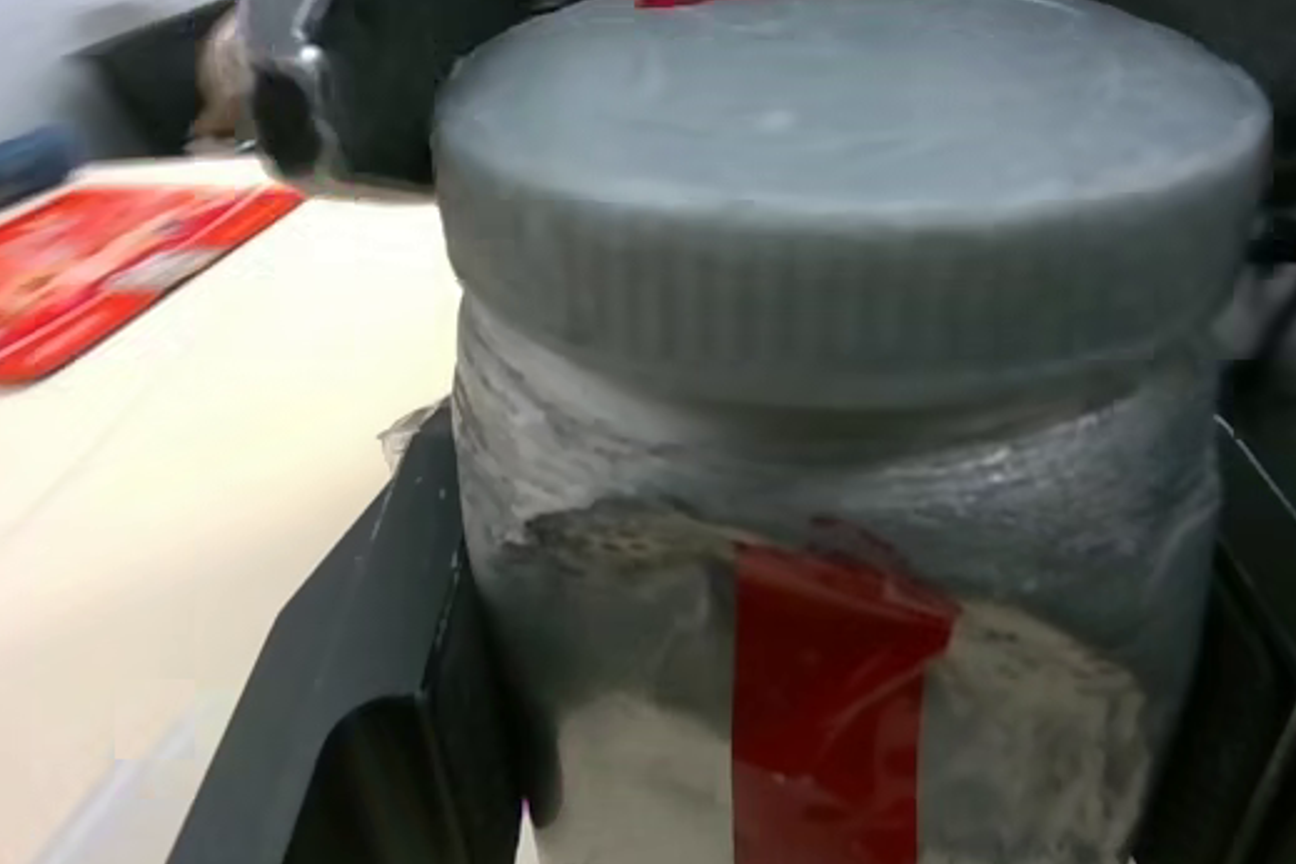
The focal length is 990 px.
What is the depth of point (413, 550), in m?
0.065
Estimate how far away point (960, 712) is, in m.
0.057
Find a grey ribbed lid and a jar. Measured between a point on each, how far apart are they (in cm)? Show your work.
Grey ribbed lid: pixel (977, 233), depth ≈ 5.2 cm
Jar: pixel (850, 258), depth ≈ 5.2 cm
Gap in the image plane ≈ 0.7 cm
Depth gap = 5.2 - 5.2 = 0.0 cm
Distance = sqrt(gap in the image plane^2 + depth gap^2) = sqrt(0.7^2 + 0.0^2) = 0.7 cm
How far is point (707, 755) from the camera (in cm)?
6.0
